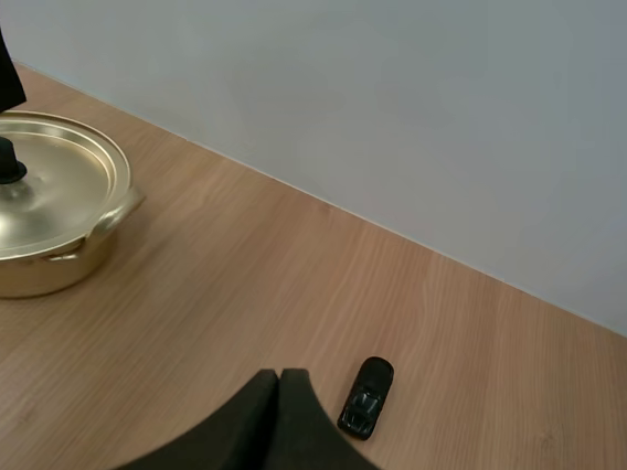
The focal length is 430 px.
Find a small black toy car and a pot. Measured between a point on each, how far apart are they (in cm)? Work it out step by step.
Small black toy car: at (365, 410), depth: about 32.2 cm
Pot: at (30, 215), depth: about 29.4 cm
Gap in the image plane: about 27.6 cm
Depth gap = 32.2 - 29.4 = 2.8 cm
Total distance = sqrt(gap in the image plane^2 + depth gap^2) = sqrt(27.6^2 + 2.8^2) = 27.7 cm
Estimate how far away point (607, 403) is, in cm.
40.0
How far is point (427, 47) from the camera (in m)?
0.34
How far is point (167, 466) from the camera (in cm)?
6.1
